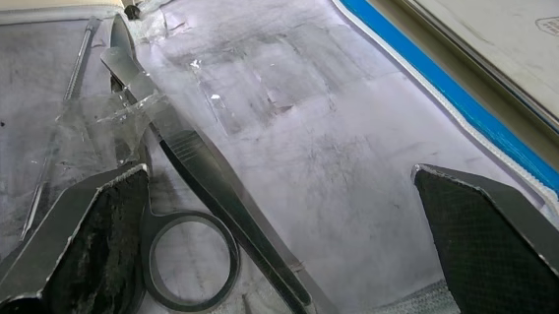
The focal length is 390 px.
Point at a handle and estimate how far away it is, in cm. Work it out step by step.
Position in the image: (155, 225)
Edge pixels: (182, 313), (194, 211)
Apparent size = √((194 - 182)² + (313 - 211)²) = 103 px
Physical size ≈ 2.6 cm
Depth = focal length × physical size / apparent size = 390 × 2.6 / 103 = 9.8 cm
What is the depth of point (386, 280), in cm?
9.2
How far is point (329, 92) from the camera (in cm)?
12.7
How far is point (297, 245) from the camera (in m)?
0.098
